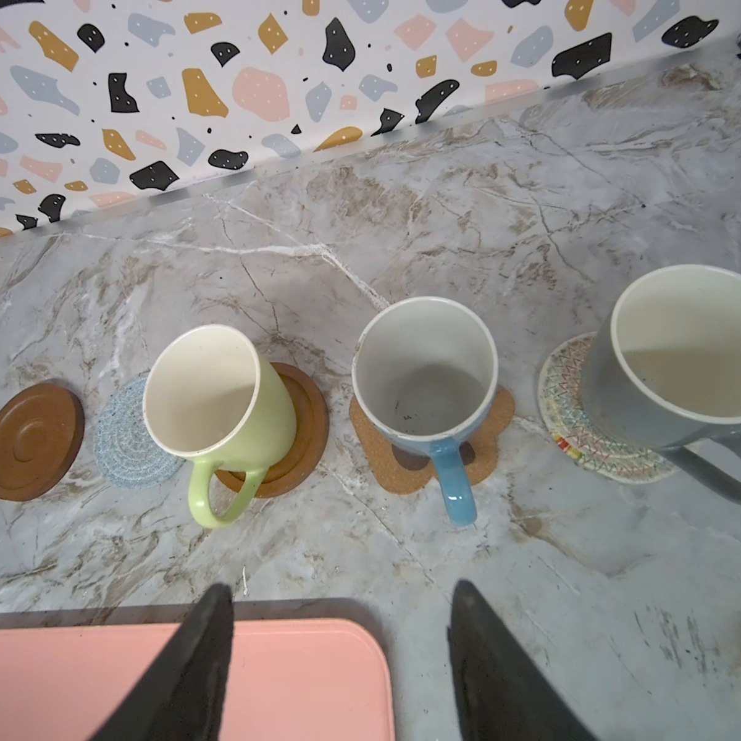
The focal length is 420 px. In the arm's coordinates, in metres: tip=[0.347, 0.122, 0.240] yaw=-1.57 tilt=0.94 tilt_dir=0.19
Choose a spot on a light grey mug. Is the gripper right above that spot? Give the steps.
Light grey mug: at (697, 356)
Spot straight below the gripper: (419, 587)
Error right in the picture ≈ 0.183 m
Error up in the picture ≈ 0.117 m
Picture right, in the arm's axes = (cos(yaw), sin(yaw)) = (cos(-1.57), sin(-1.57)) = (0.001, -1.000)
Picture up, in the arm's axes = (-sin(yaw), cos(yaw)) = (1.000, 0.001)
Move = error right × picture right + error up × picture up = 0.183 × (0.001, -1.000) + 0.117 × (1.000, 0.001) = (0.117, -0.183) m
Goal = tip + move = (0.347, 0.122) + (0.117, -0.183) = (0.464, -0.061) m
Distance to move = √(0.117² + (-0.183)²) = 0.217 m
Lined up (within 0.02 m)? 0.217 ≥ 0.02, so no
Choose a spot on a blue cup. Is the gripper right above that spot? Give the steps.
Blue cup: at (425, 361)
Spot straight below the gripper: (419, 587)
Error right in the picture ≈ 0.021 m
Error up in the picture ≈ 0.139 m
Picture right, in the arm's axes = (cos(yaw), sin(yaw)) = (cos(-1.57), sin(-1.57)) = (0.001, -1.000)
Picture up, in the arm's axes = (-sin(yaw), cos(yaw)) = (1.000, 0.001)
Move = error right × picture right + error up × picture up = 0.021 × (0.001, -1.000) + 0.139 × (1.000, 0.001) = (0.139, -0.021) m
Goal = tip + move = (0.347, 0.122) + (0.139, -0.021) = (0.486, 0.101) m
Distance to move = √(0.139² + (-0.021)²) = 0.141 m
Lined up (within 0.02 m)? 0.141 ≥ 0.02, so no
